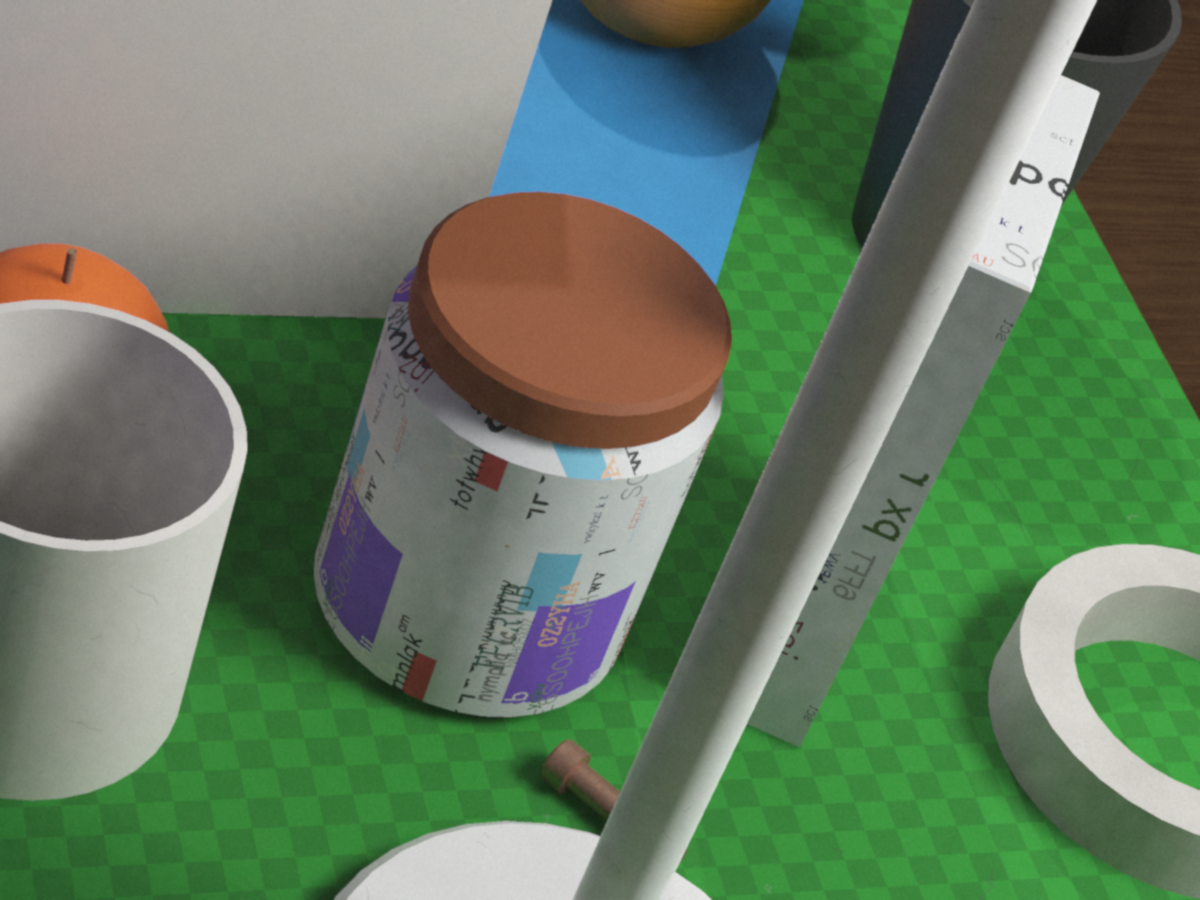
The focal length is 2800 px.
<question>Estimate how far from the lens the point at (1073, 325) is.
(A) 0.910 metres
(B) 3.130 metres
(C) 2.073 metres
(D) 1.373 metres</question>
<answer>A</answer>
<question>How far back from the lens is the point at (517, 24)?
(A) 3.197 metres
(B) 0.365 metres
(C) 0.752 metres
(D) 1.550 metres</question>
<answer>C</answer>
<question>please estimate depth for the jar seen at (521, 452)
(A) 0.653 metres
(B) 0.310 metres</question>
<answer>A</answer>
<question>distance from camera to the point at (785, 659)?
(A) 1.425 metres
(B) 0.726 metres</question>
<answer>B</answer>
